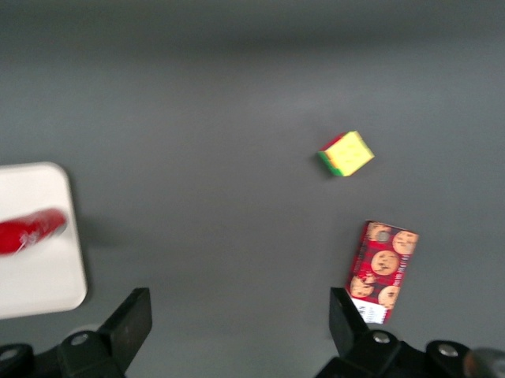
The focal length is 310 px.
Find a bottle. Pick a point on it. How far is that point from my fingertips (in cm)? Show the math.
Where the fingertips would meet: at (237, 293), depth ≈ 15.5 cm
Bottle: at (31, 231), depth ≈ 45.2 cm
Ahead = object depth - fingertip depth = 45.2 - 15.5 = 29.7 cm
Right of the fingertips ≈ -32.8 cm
Down from the fingertips ≈ 1.1 cm
Straight-line distance = √(ahead² + right² + down²) = √(29.7² + (-32.8)² + 1.1²) = 44.3 cm
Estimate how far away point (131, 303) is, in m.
0.124
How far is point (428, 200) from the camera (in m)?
0.592
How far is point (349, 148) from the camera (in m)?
0.512
